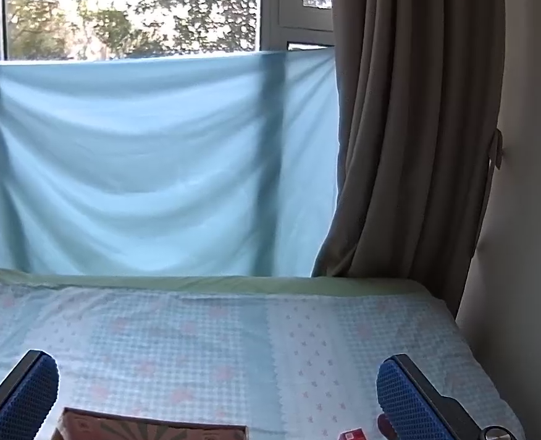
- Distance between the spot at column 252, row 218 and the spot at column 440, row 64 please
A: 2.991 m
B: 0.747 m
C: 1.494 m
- B
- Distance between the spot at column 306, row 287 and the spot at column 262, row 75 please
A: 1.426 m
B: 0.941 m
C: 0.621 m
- C
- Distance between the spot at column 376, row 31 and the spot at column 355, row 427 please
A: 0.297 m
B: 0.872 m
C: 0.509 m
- B
